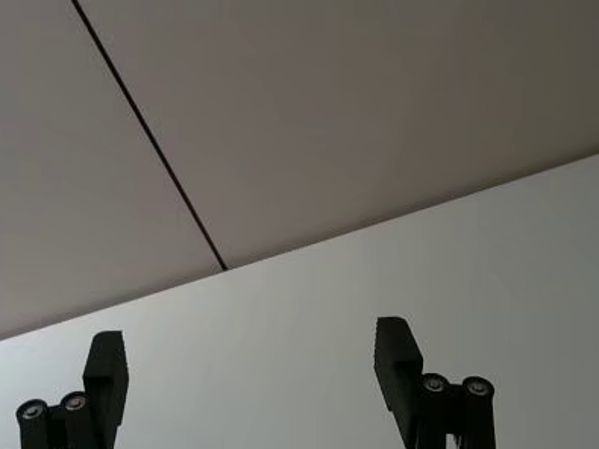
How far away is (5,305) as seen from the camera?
0.59 metres

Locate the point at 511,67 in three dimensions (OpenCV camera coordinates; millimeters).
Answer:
(160, -120, 468)

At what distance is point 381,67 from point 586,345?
0.774ft

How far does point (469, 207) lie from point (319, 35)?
0.19m

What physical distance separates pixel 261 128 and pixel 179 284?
0.620ft

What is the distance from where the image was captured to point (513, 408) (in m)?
0.36

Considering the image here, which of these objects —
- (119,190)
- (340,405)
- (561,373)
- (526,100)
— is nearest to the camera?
(561,373)

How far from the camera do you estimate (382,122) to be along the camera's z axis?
0.49 metres

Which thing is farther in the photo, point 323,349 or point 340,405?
point 323,349

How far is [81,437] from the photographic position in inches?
5.40

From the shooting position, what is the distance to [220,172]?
1.681 ft

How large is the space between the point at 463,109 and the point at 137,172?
0.904 feet

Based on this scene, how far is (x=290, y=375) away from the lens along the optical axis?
1.446 ft

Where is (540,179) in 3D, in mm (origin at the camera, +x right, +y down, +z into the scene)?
(195, -37, 509)

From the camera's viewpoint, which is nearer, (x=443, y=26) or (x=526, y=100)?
(x=443, y=26)

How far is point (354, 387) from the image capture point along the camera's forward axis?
414 mm

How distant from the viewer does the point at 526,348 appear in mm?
393

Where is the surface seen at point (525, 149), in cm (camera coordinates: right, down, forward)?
(18.4, -6.2, 51.0)

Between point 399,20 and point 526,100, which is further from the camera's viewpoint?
point 526,100

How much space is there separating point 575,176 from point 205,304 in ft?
1.06

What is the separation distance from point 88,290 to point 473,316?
365 millimetres

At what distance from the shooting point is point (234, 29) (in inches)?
17.36

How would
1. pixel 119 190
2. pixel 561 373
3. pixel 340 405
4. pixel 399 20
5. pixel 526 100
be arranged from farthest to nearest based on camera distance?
1. pixel 119 190
2. pixel 526 100
3. pixel 399 20
4. pixel 340 405
5. pixel 561 373
